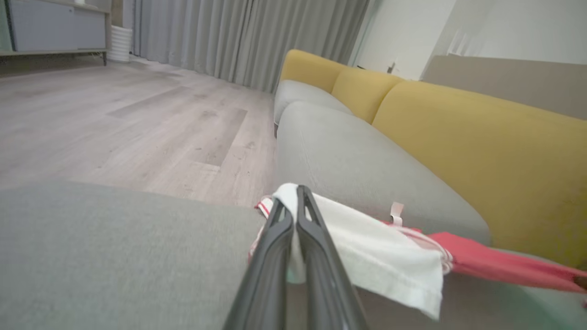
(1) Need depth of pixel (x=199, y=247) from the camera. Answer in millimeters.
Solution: About 235 millimeters.
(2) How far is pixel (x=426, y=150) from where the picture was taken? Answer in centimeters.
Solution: About 98.8 centimeters.
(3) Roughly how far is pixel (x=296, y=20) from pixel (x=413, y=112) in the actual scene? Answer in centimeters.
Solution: About 268.7 centimeters.
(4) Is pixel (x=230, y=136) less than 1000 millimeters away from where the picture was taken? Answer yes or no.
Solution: No.
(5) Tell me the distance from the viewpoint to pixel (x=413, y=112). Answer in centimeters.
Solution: About 115.5 centimeters.
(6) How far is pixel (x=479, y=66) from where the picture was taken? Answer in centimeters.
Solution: About 119.0 centimeters.
